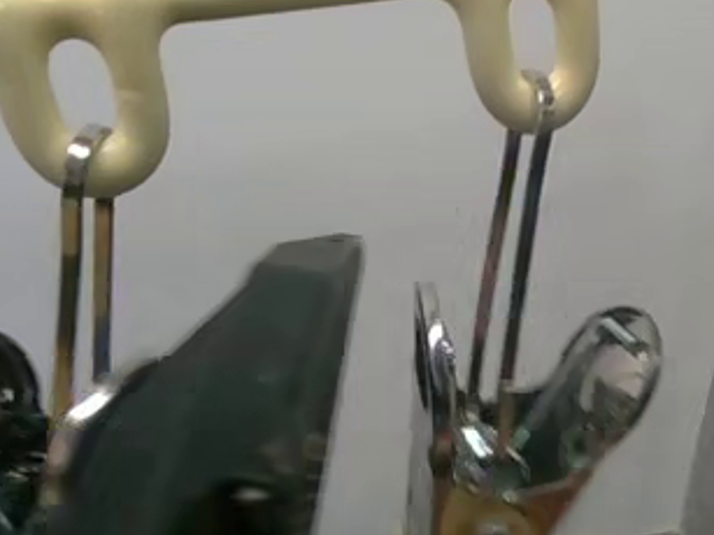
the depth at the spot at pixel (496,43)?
~141 mm

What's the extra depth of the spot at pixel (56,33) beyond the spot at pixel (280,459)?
~67 mm

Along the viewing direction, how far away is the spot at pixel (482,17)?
~137 mm

